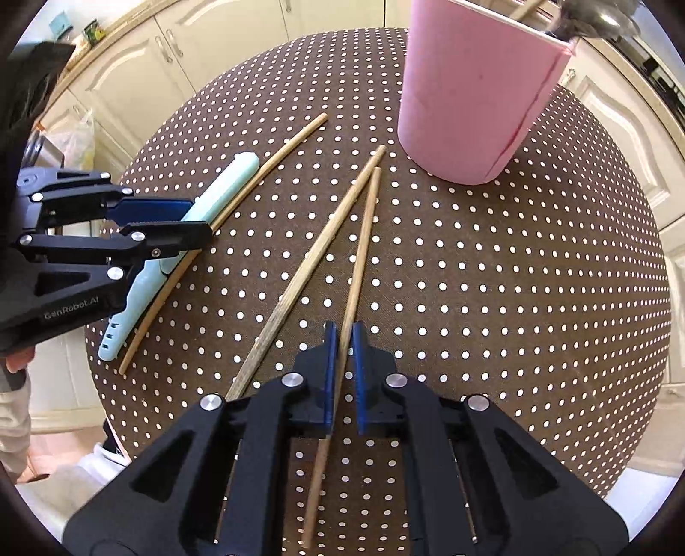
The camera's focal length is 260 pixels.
Q: Distance between the surface at (378, 156) and the light blue sheathed knife at pixel (222, 183) please
(A) 26 millimeters
(B) 202 millimeters
(C) 51 millimeters
(D) 102 millimeters
A: (D)
Q: Distance between the brown dotted table at pixel (513, 273) and the pink utensil holder at pixel (475, 93) please
(A) 41 millimeters
(B) 162 millimeters
(C) 65 millimeters
(D) 102 millimeters
A: (D)
Q: Distance between the surface at (329, 99) and the surface at (209, 79) please
(A) 242 millimeters
(B) 963 millimeters
(C) 607 millimeters
(D) 383 millimeters
A: (B)
Q: Distance between the surface at (144, 301) and the surface at (267, 109) please
(A) 170 millimeters
(B) 251 millimeters
A: (A)
Q: Distance between the surface at (386, 135) and the surface at (536, 192) please
(A) 115 millimeters
(B) 63 millimeters
A: (A)
